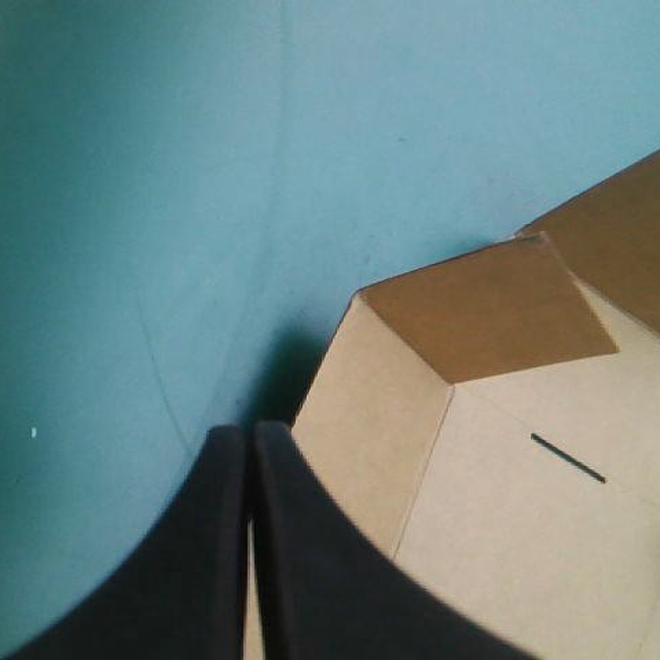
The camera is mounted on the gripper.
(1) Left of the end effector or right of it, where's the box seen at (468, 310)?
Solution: Right.
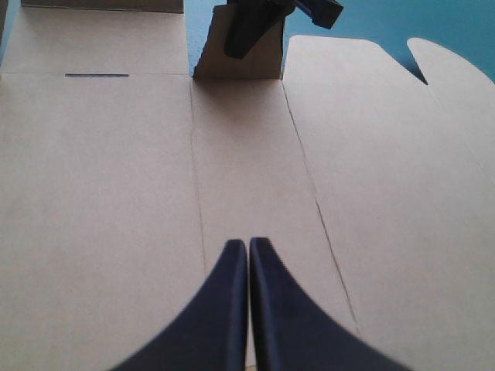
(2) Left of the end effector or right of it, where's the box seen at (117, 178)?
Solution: Left.
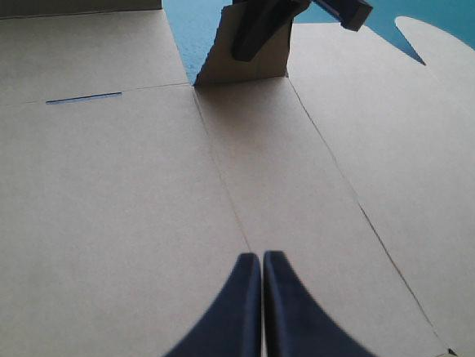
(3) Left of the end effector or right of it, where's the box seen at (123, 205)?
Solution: Left.
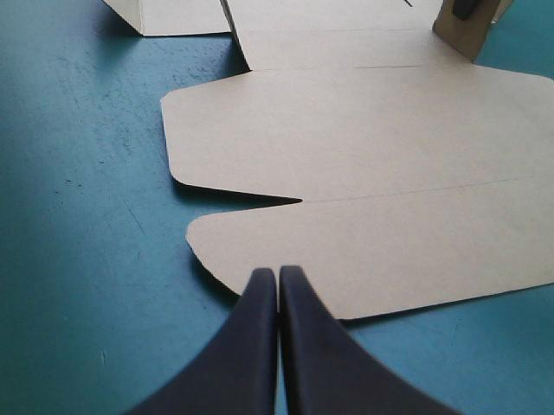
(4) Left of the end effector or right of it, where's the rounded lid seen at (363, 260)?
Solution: Right.
